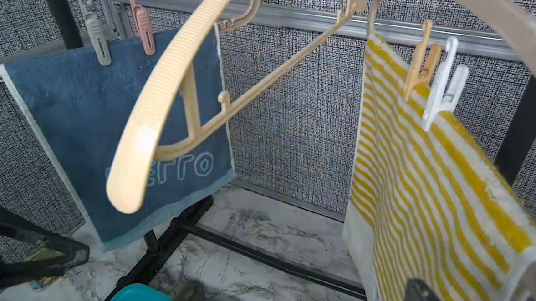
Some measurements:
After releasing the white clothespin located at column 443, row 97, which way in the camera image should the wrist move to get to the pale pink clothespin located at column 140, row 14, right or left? left
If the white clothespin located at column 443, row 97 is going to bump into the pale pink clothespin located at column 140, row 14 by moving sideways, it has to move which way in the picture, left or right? left
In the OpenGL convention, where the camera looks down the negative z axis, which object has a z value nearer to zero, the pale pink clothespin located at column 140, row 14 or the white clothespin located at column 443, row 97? the white clothespin
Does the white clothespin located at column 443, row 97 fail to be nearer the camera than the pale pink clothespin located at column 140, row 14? no
